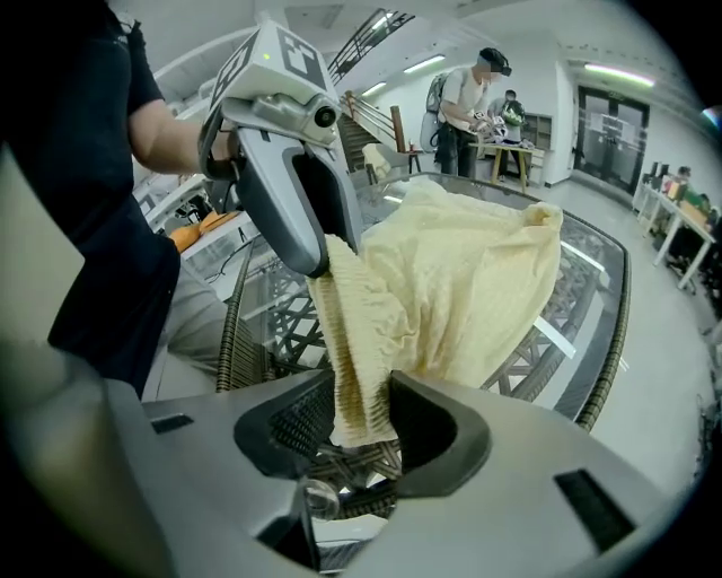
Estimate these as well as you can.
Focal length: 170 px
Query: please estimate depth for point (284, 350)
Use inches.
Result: I'd estimate 6.6 inches.
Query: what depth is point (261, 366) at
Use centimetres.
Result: The camera is 15.9 centimetres from point (261, 366).
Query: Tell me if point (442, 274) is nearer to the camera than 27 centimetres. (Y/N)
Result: Y
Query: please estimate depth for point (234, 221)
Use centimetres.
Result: Its depth is about 99.2 centimetres.
